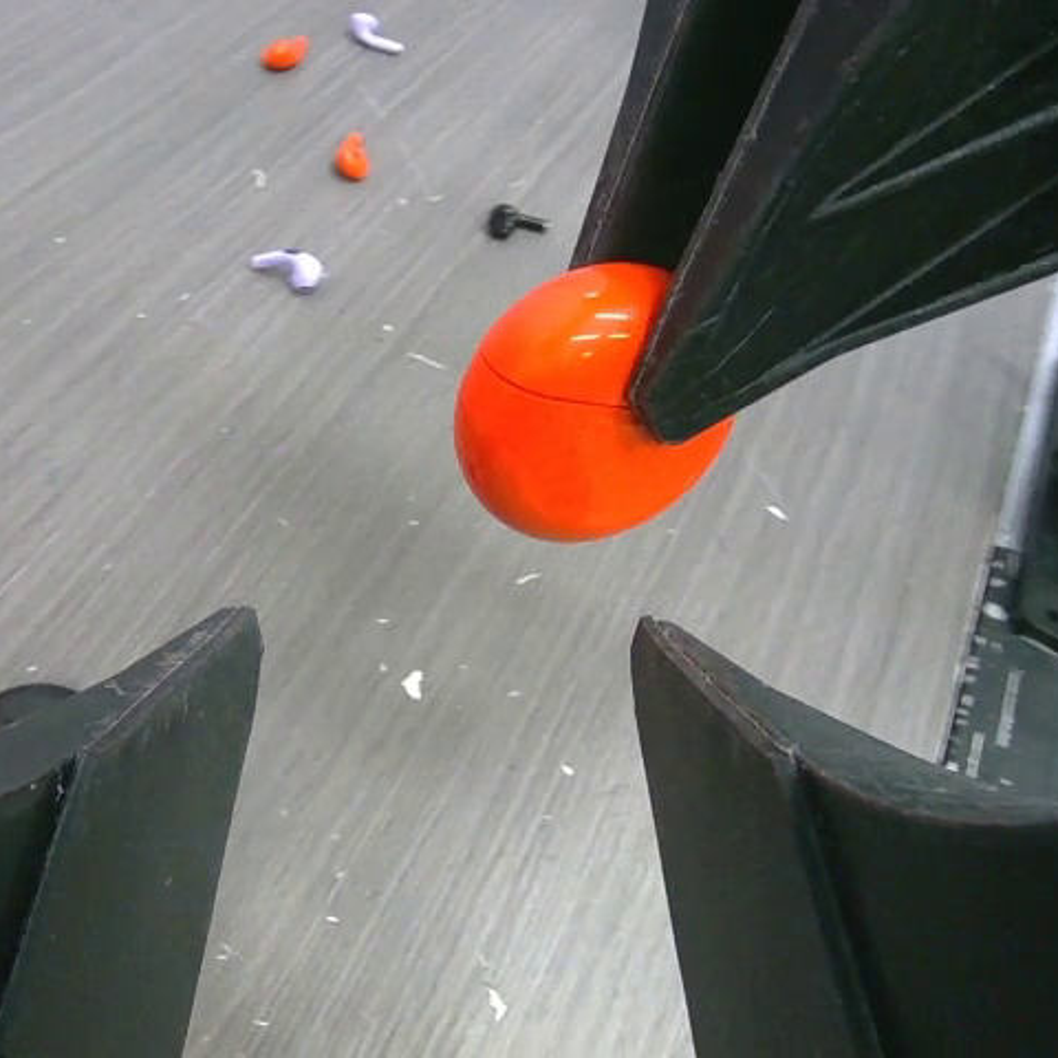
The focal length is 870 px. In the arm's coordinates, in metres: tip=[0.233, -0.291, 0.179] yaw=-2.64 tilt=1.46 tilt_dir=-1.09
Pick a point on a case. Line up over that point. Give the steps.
Case: at (571, 415)
Going straight down, the gripper lands at: (368, 845)
Error right in the image ≈ 0.014 m
Error up in the image ≈ 0.017 m
Image right, in the arm's axes = (cos(yaw), sin(yaw)) = (cos(-2.64), sin(-2.64)) = (-0.877, -0.481)
Image up, in the arm's axes = (-sin(yaw), cos(yaw)) = (0.481, -0.877)
Move = error right * image right + error up * image up = 0.014 * (-0.877, -0.481) + 0.017 * (0.481, -0.877) = (-0.004, -0.022) m
Goal = tip + move = (0.233, -0.291) + (-0.004, -0.022) = (0.229, -0.313) m
Distance to move = sqrt((-0.004)^2 + (-0.022)^2) = 0.022 m
Lined up before the move (within 0.02 m)? 0.022 >= 0.02, so no
